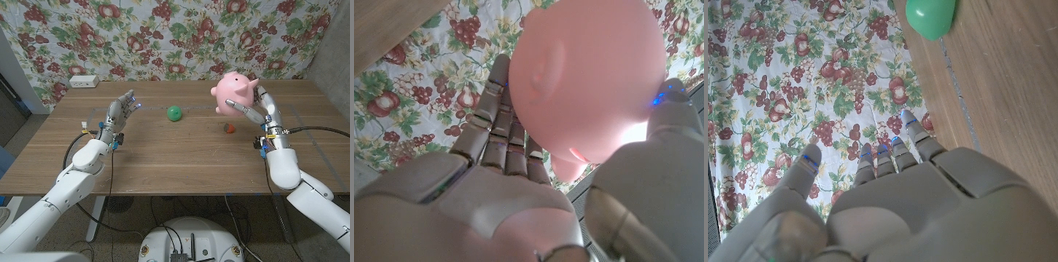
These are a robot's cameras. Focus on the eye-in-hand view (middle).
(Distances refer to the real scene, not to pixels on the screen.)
The segment joining the spot at (450, 49) and the spot at (364, 81) has a length of 0.263 m.
The segment joining the spot at (467, 58) and the spot at (381, 152) has a length of 0.428 m.
The z-distance from the camera to the spot at (392, 163) is 0.636 m.
Looking through the camera, the spot at (467, 58) is about 0.574 m away.
The straight-line distance between the spot at (392, 163) and the spot at (363, 158) is 0.083 m.
The z-distance from the camera to the spot at (450, 49) is 0.556 m.
From where the picture was taken, the spot at (668, 14) is about 0.649 m away.
